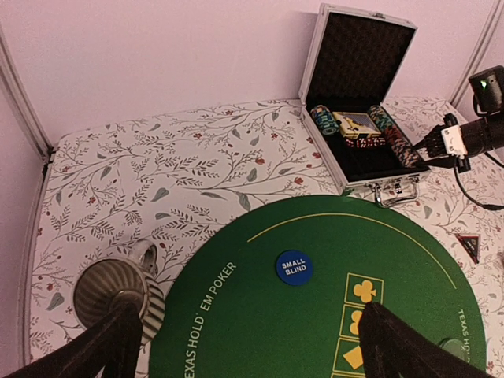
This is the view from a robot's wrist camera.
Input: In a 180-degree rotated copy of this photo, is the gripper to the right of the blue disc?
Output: yes
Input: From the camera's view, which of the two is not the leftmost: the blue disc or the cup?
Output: the blue disc
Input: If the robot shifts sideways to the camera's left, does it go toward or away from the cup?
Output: toward
